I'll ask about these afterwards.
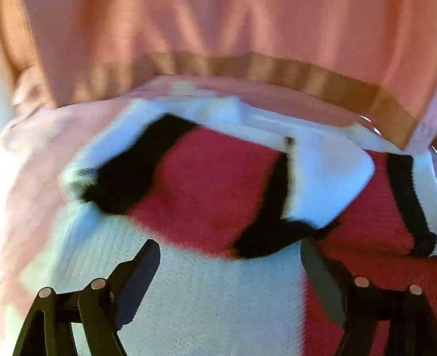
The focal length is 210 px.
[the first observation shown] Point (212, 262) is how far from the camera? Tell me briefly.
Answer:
Roughly 200 mm.
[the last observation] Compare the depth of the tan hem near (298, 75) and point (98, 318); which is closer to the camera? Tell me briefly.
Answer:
Point (98, 318), by the look of it.
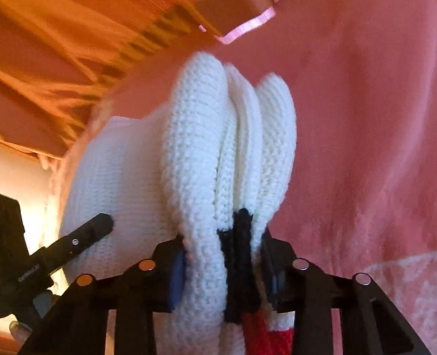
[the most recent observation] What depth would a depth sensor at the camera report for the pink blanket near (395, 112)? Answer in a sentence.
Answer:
The pink blanket near (395, 112) sits about 112 mm away.
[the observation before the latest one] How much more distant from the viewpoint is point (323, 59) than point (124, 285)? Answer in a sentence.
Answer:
Point (323, 59) is farther by 196 mm.
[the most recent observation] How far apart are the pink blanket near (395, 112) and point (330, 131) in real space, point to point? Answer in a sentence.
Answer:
I'd say 57 mm.
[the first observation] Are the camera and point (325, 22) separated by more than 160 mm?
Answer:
yes
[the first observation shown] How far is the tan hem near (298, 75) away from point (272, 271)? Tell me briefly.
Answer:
Roughly 302 mm.
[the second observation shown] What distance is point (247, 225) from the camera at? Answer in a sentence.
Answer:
It's 98 mm away.
